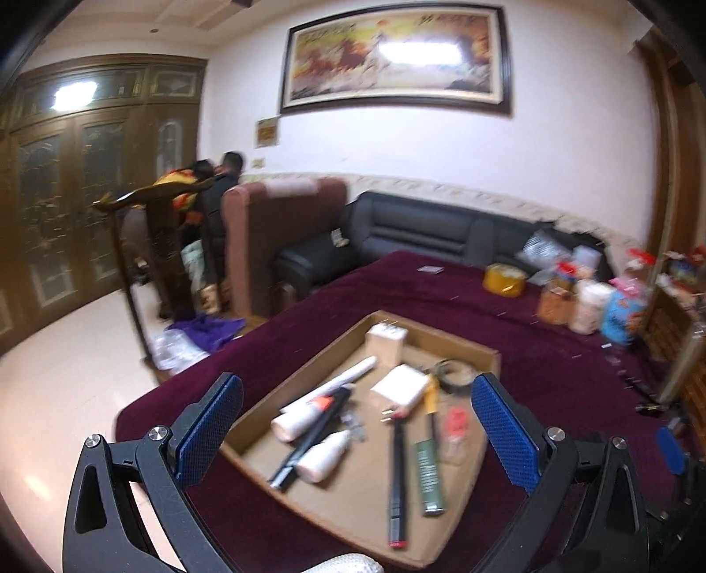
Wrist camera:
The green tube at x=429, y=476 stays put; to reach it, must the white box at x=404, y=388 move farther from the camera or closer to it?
closer
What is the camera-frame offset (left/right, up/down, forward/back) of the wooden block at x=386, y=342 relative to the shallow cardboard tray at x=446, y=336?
left 9.1 centimeters, down 0.2 centimeters and back 2.5 centimeters
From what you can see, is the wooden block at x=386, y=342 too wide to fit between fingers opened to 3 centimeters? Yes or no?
yes
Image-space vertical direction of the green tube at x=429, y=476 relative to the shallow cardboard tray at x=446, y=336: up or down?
down
